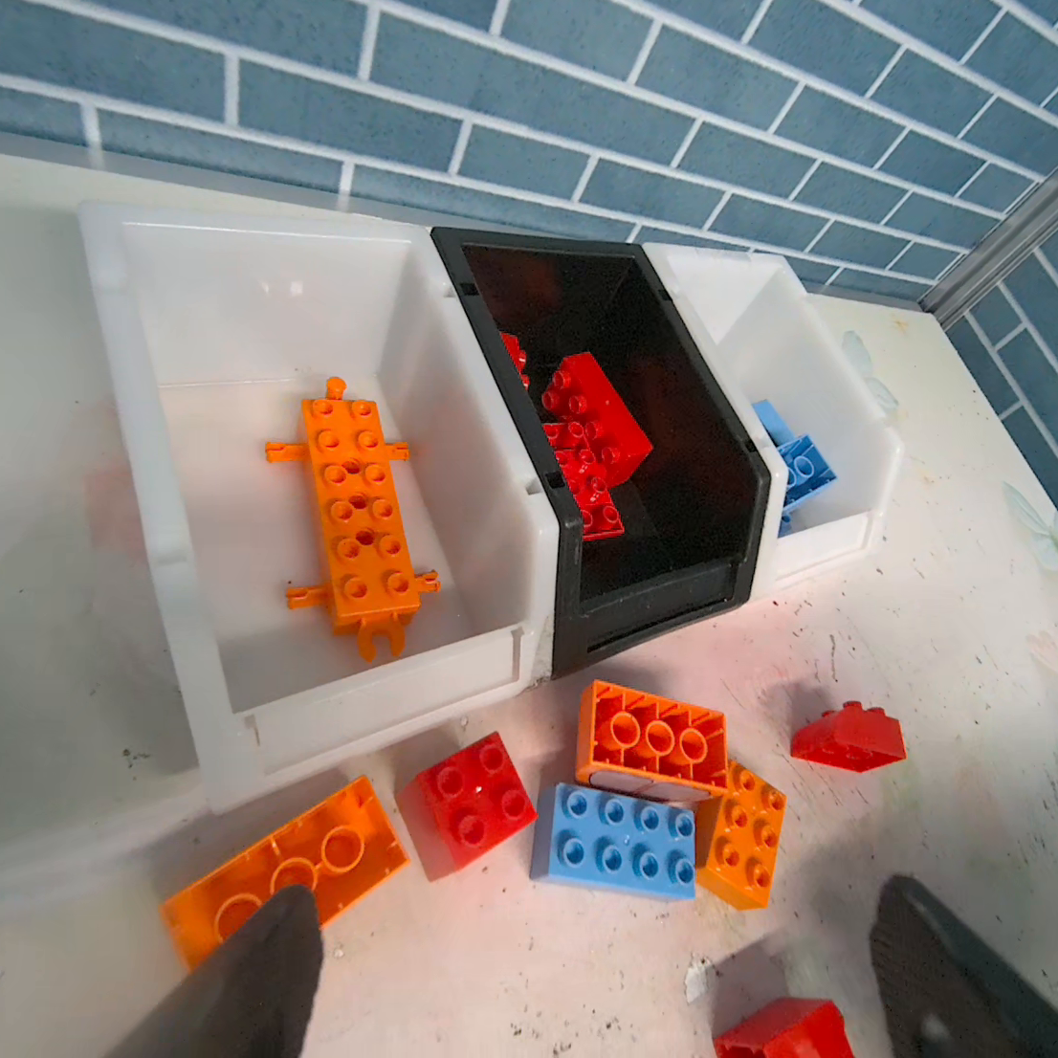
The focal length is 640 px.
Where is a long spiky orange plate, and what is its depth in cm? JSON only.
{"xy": [359, 515], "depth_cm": 26.4}
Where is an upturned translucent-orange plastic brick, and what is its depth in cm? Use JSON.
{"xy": [283, 863], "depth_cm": 19.9}
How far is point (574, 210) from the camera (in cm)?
47.2
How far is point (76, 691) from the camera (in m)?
0.213
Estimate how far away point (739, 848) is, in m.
0.273
